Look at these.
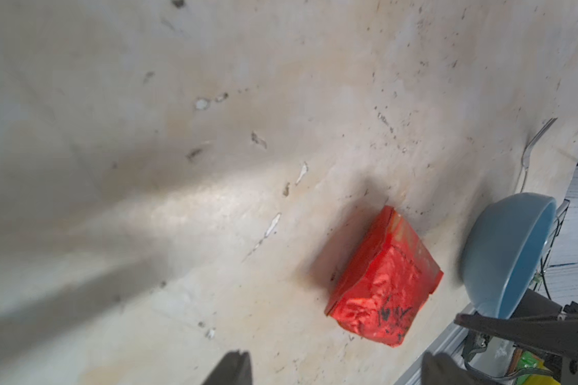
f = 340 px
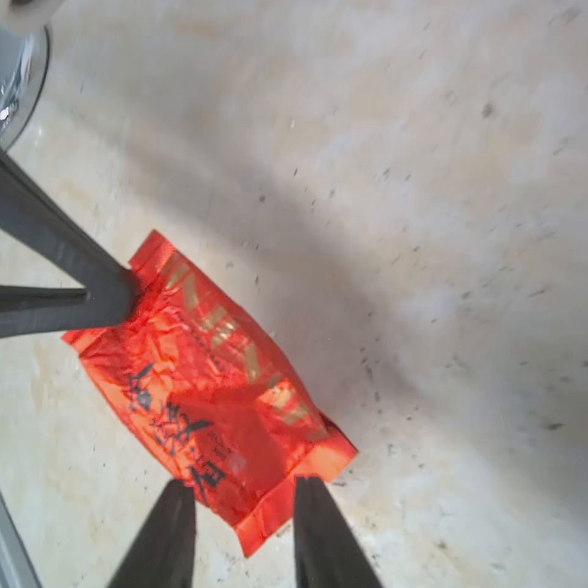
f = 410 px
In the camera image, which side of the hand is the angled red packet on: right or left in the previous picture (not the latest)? right
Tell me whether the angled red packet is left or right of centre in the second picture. left
